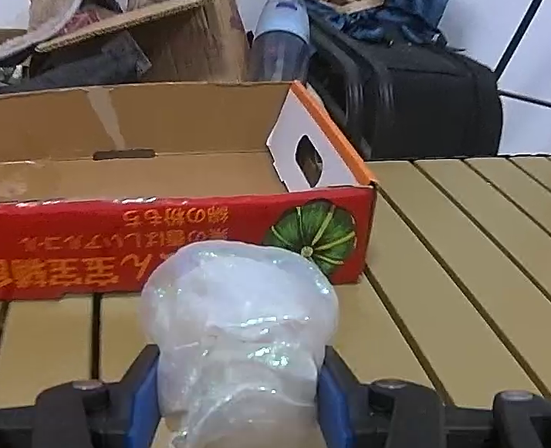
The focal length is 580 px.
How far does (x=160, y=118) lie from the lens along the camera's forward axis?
526 mm

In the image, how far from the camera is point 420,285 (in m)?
0.379

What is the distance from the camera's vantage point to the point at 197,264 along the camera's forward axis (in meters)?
0.148

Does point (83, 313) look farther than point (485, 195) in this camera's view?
No

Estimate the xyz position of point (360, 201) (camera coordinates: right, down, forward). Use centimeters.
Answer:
(5.0, -1.4, 34.2)

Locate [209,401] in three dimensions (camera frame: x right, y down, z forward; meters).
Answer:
(-0.014, 0.039, 0.122)

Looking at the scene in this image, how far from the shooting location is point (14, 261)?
318 mm

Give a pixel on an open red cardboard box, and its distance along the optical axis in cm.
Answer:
(116, 250), 32.7 cm

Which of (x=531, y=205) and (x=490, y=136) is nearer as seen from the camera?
(x=531, y=205)

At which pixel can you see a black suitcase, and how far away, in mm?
(409, 103), 732 mm

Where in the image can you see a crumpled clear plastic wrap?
[239, 343]

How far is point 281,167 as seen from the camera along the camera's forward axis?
0.507 m

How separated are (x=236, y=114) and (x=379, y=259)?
21.5cm

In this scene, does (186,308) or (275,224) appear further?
(275,224)

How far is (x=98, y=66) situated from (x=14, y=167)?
13.0cm

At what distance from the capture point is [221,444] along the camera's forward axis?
123 mm

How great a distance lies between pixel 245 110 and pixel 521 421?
0.477 metres

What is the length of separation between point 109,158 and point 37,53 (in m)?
0.172

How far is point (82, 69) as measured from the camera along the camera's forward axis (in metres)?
0.534

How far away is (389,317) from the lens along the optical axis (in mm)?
348

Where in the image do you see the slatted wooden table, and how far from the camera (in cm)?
(517,258), 41.4 cm
